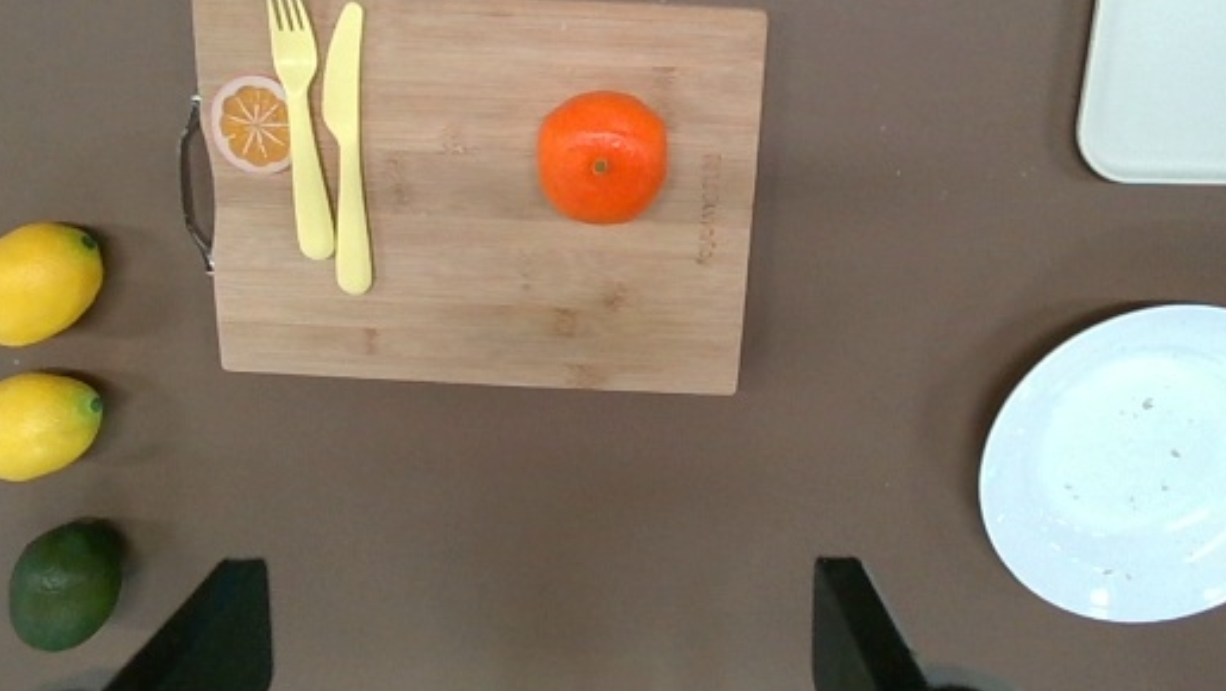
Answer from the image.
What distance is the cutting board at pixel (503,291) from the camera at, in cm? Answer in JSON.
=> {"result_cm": 56.7}
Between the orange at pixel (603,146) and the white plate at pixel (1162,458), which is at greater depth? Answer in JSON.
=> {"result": "white plate"}
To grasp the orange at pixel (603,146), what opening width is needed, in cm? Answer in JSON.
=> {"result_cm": 6.7}
